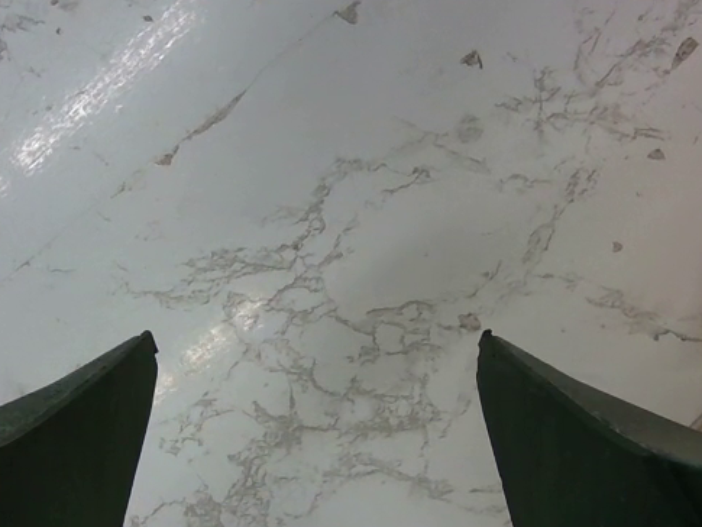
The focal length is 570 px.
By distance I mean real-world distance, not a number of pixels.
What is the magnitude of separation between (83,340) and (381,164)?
0.576 feet

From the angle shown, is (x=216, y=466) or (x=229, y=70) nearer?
(x=229, y=70)

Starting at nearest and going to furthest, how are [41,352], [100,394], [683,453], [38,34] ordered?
[683,453]
[100,394]
[38,34]
[41,352]

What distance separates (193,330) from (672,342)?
9.84 inches

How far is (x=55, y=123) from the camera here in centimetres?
26.0

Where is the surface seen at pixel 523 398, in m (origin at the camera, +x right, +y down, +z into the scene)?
(0.036, 0.028, 0.118)

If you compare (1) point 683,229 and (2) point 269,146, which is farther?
(1) point 683,229

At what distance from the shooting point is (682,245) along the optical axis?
0.292 metres

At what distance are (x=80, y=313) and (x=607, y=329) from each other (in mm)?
271

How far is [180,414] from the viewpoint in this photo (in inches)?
11.58

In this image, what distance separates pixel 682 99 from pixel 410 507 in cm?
25.1

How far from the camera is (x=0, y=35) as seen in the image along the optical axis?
0.251 m

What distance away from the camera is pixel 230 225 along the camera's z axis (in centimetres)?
27.5

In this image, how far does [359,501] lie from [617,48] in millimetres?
265

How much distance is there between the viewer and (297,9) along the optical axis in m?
0.257

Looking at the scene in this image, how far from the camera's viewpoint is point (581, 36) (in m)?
0.268

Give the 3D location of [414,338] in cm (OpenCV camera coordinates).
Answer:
(3.3, 3.9, 29.3)

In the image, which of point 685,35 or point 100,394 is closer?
point 100,394

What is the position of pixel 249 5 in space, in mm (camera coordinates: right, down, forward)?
(-46, -117, 256)

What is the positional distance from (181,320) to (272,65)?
132 millimetres

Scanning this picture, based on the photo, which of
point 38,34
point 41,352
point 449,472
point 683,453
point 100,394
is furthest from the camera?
point 449,472

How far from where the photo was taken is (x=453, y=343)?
29.5 centimetres

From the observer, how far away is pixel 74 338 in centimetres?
28.2
